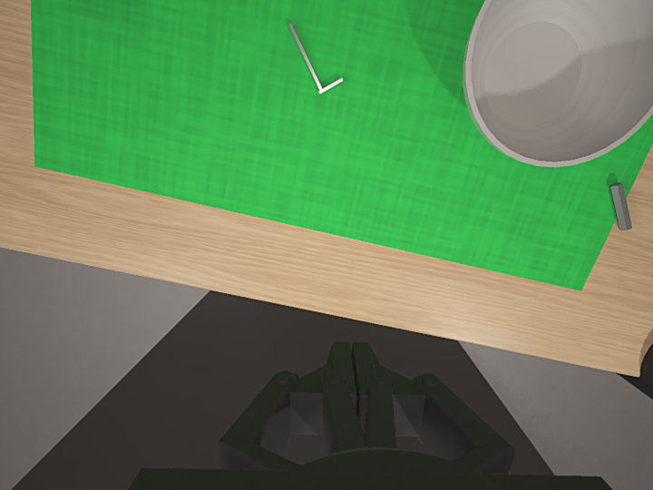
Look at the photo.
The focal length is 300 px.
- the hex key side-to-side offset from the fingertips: 2.0 centimetres to the left
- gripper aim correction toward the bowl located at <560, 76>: 14.3 centimetres to the right, then 13.4 centimetres up
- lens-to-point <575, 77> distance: 19.4 centimetres
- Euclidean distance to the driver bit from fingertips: 23.5 centimetres
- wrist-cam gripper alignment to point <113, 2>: 14.8 centimetres to the left, then 18.0 centimetres up
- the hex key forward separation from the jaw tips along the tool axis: 11.6 centimetres
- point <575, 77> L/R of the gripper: right
